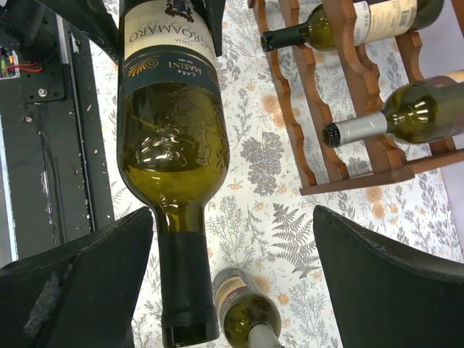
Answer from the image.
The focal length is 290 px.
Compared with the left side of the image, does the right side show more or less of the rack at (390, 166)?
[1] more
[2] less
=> 1
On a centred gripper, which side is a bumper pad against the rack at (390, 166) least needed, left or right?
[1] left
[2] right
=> 1
